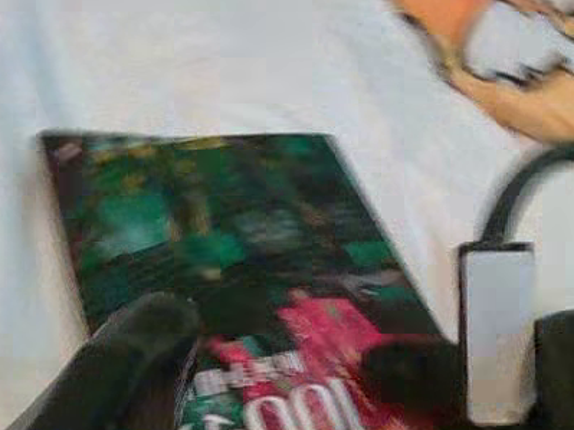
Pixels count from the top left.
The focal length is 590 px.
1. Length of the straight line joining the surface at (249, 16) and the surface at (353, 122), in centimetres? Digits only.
10.5
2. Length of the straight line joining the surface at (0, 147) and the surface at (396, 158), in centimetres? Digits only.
18.4
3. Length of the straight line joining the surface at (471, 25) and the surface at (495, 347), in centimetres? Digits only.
38.1
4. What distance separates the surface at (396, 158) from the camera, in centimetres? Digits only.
30.8
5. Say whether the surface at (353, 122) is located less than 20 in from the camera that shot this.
yep
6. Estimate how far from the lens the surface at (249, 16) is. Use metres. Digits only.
0.371
